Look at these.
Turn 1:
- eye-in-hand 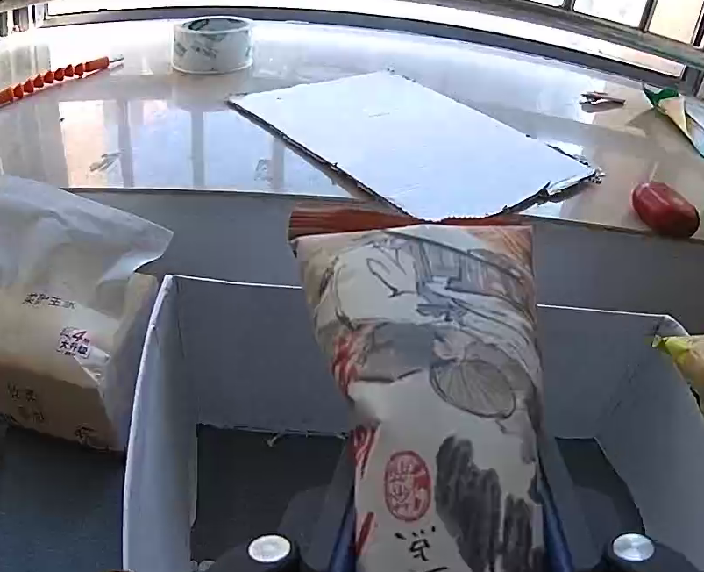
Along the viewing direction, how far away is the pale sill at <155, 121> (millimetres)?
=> 432 mm.
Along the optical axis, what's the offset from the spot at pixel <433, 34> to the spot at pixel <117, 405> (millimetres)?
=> -491 mm.
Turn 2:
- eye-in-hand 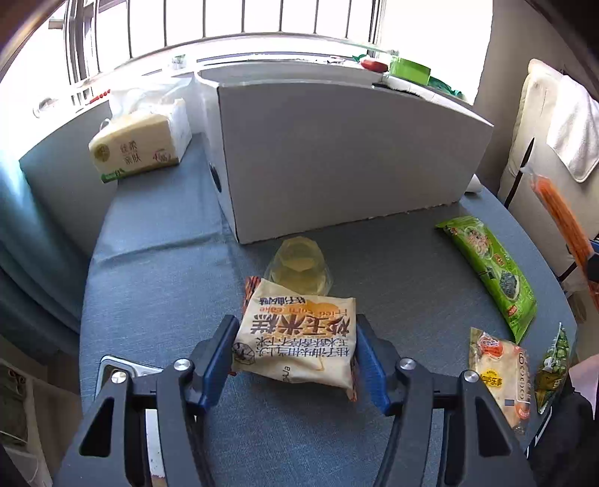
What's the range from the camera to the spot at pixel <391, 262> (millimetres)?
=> 177 mm.
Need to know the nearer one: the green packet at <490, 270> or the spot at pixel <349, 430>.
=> The spot at pixel <349, 430>.
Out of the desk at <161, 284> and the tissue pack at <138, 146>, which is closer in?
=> The desk.
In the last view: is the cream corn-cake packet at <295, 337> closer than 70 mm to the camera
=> No.
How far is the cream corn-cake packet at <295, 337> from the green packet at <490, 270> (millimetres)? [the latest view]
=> 194 mm.
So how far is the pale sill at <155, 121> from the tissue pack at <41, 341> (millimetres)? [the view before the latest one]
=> 229 mm.
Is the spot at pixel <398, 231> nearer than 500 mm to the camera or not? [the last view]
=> Yes.
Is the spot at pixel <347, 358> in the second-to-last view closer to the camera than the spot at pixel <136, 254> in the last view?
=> Yes.
